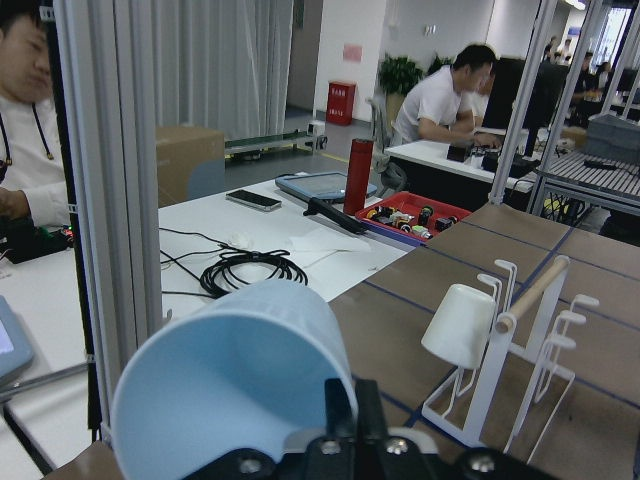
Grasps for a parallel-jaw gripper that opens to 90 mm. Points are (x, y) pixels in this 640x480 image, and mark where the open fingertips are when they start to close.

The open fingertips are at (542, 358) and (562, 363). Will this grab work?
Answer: No

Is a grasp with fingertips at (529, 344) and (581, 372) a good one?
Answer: Yes

